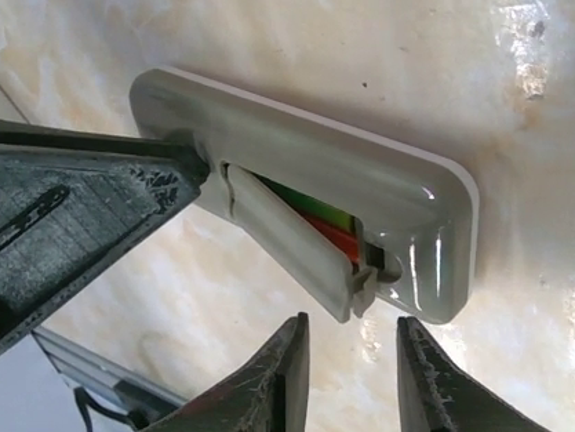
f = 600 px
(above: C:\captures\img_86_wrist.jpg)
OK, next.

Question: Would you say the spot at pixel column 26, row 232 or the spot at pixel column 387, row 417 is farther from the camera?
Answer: the spot at pixel column 387, row 417

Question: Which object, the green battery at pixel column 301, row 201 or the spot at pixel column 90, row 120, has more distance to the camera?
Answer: the spot at pixel column 90, row 120

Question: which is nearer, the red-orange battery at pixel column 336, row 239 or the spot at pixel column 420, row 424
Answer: the spot at pixel column 420, row 424

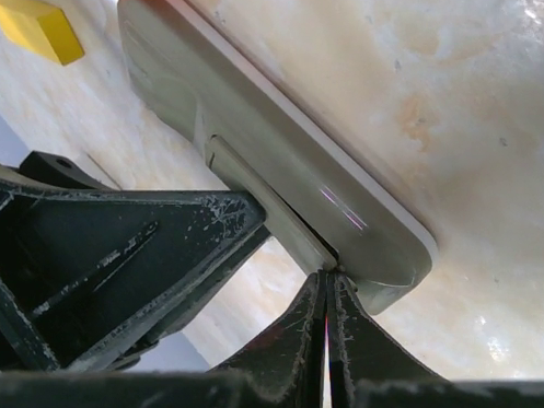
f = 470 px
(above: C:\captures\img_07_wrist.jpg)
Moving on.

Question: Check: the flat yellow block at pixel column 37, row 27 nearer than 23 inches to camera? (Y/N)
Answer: Y

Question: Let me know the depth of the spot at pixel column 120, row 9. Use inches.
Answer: around 6.4 inches

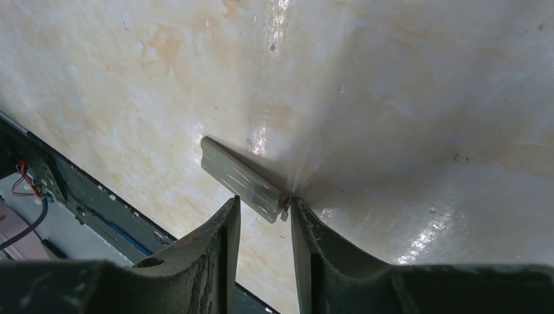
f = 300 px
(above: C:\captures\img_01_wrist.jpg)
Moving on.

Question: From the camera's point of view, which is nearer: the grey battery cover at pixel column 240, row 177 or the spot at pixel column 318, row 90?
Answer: the spot at pixel column 318, row 90

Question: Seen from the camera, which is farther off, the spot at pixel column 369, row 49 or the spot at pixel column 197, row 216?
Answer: the spot at pixel column 197, row 216

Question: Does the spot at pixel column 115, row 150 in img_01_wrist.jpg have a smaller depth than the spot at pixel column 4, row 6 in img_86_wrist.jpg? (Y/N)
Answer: Y

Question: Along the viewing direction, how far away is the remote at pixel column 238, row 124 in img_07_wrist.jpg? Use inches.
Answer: around 5.8 inches

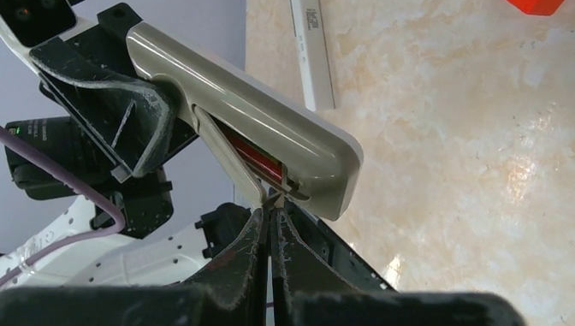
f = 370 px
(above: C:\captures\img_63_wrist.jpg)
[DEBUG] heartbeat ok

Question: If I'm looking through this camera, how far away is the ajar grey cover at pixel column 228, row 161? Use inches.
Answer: around 6.2 inches

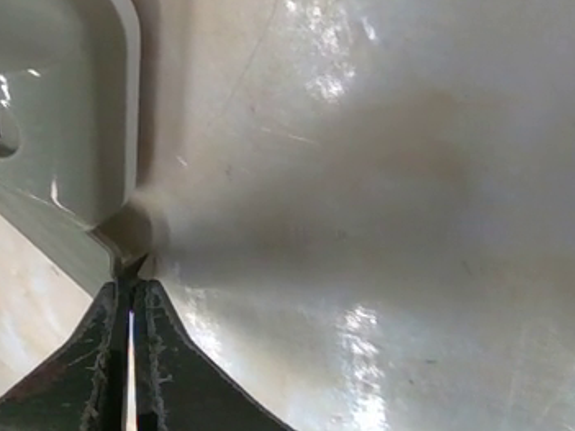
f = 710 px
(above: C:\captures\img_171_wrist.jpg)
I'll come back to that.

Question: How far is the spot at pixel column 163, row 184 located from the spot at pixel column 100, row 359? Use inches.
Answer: around 1.9 inches

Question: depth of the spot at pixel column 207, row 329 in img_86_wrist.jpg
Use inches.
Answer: around 13.2 inches

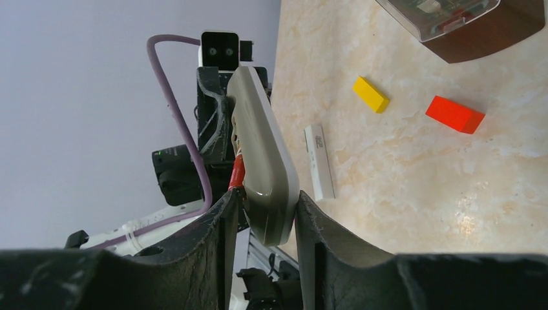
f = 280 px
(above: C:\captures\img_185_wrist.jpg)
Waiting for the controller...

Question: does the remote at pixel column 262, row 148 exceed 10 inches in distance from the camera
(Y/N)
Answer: N

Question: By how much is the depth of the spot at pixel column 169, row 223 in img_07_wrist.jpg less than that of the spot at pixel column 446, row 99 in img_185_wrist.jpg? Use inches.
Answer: 6.1 inches

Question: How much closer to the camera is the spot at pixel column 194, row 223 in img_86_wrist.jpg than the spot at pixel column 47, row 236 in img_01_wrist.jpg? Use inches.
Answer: 13.1 inches

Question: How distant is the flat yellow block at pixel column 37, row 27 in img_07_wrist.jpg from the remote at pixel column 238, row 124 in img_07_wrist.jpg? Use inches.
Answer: around 6.2 inches

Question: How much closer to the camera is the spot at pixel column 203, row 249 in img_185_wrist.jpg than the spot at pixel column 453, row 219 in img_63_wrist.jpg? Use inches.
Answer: 9.7 inches

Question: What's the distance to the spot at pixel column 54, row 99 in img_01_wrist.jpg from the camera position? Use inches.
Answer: around 9.7 inches

